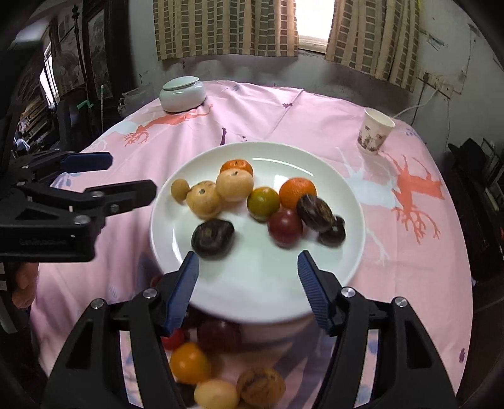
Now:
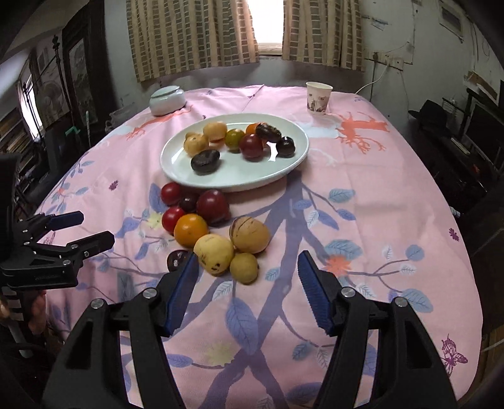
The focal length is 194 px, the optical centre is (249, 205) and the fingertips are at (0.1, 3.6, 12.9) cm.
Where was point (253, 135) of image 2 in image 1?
[291, 213]
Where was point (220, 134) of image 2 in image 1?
[242, 196]
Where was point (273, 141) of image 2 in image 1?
[319, 230]
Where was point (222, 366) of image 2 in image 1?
out of view
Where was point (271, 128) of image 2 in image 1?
[321, 207]
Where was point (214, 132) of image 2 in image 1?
[232, 193]
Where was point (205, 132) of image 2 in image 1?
[219, 188]
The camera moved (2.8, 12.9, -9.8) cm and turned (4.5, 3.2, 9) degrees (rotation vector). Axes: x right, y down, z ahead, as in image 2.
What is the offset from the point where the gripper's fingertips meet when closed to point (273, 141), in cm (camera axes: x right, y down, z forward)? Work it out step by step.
Match in image 1: (319, 230)
Lens distortion: small
Without the rotation = (319, 230) rotated by (-4.5, -3.2, -9) degrees = (312, 235)
Shift in y = 235 - 141 = 94 px
Pixels from centre = 235 - 205 = 30 px
Depth = (focal length * move down - pixels from centre * move ahead) / shift = (194 * 12.9 - 30 * (-9.8)) / 94 = (2502.6 - (-294)) / 94 = 2796.6 / 94 = 29.8 cm
Right of the camera: about 3.8 cm
Down from the camera: about -10.3 cm
Offset = (right, down, depth) - fingertips = (3.8, -10.3, 29.8) - (0.1, 3.6, 12.9) = (3.7, -13.9, 16.9) cm
Between the fingers? no
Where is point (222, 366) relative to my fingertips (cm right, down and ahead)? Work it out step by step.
Match in image 1: out of view, so can't triangulate
Depth by eye: about 11.6 cm
Right of the camera: about -2.2 cm
Down from the camera: about 13.1 cm
Offset = (right, down, depth) - fingertips = (-2.2, 13.1, 11.6) - (0.1, 3.6, 12.9) = (-2.3, 9.5, -1.3) cm
Between the fingers? no
